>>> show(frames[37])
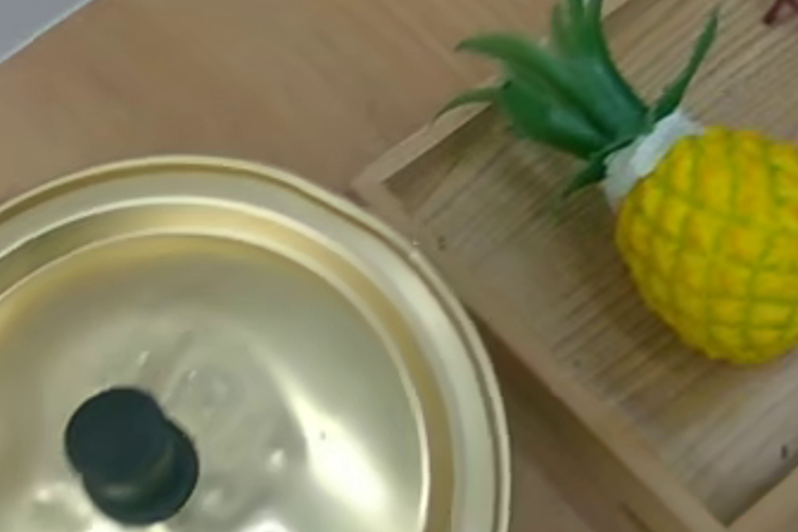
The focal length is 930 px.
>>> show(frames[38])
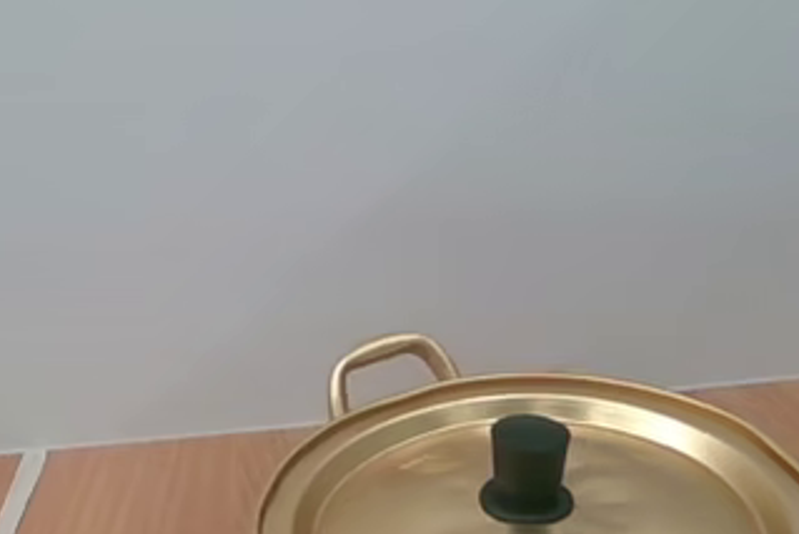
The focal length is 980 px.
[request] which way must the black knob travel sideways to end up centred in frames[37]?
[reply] right
